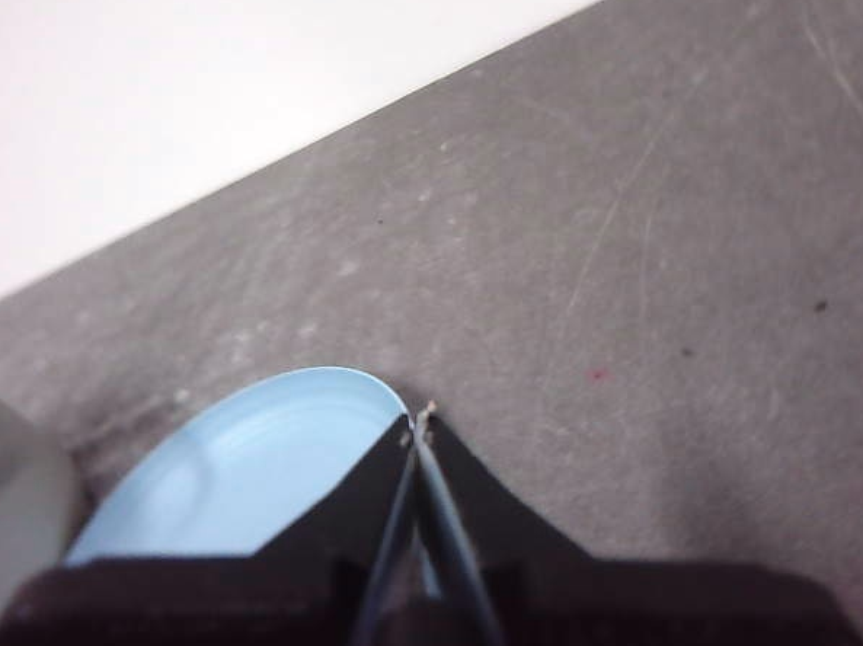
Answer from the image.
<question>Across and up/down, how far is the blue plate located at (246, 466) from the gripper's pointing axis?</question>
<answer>9.2 cm left, 13.8 cm down.</answer>
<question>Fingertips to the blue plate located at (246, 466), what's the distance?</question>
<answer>About 24.7 cm.</answer>
